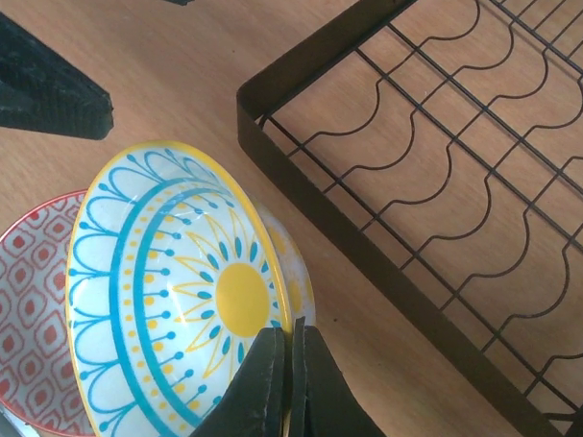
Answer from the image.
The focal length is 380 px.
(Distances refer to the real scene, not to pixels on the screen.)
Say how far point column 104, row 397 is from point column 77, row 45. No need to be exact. The segment joining point column 104, row 397 and point column 77, row 45 has a length of 0.27 metres.
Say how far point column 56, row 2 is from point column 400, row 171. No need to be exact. The segment joining point column 56, row 2 and point column 400, row 171 has a length of 0.31 metres.
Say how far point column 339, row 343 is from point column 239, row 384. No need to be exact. The segment joining point column 339, row 343 and point column 239, row 384 has a length of 0.20 metres.
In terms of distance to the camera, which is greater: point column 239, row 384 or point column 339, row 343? Of point column 239, row 384 and point column 339, row 343, the one sitting further away is point column 339, row 343.
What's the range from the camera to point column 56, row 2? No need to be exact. From the viewpoint of this photo, point column 56, row 2 is 0.30 metres away.
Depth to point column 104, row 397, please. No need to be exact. As far as I can tell, point column 104, row 397 is 0.14 metres from the camera.
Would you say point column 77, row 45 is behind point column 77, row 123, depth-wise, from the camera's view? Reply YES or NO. YES.
